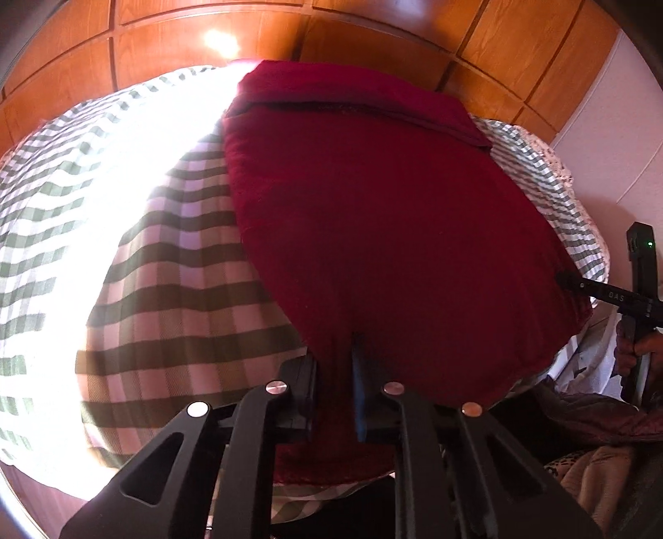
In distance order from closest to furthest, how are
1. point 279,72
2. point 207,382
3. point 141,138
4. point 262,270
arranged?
point 207,382 → point 262,270 → point 141,138 → point 279,72

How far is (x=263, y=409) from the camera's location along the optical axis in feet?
0.217

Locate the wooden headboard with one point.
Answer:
(373,32)

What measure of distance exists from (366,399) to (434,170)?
0.251 meters

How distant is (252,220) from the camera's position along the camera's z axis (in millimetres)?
141

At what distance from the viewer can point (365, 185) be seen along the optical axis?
0.195 meters

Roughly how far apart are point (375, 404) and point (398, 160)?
23.4 cm

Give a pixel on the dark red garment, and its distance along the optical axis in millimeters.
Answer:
[373,216], 176 millimeters

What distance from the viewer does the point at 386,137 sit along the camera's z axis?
0.258 m

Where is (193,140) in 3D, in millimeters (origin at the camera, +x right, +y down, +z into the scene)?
(-134, -132, 195)

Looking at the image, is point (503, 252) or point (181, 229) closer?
point (181, 229)

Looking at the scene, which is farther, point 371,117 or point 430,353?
point 371,117

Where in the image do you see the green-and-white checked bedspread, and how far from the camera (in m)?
(174, 299), 0.116 m

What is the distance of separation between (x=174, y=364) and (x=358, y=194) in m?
0.165

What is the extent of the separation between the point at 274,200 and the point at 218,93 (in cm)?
24.1

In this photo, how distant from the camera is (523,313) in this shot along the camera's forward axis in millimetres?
165

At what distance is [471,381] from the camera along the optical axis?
0.131 meters

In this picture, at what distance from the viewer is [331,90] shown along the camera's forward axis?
252mm

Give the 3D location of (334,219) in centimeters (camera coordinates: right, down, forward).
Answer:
(0.3, -3.6, 16.2)

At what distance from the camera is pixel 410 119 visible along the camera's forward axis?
301 millimetres
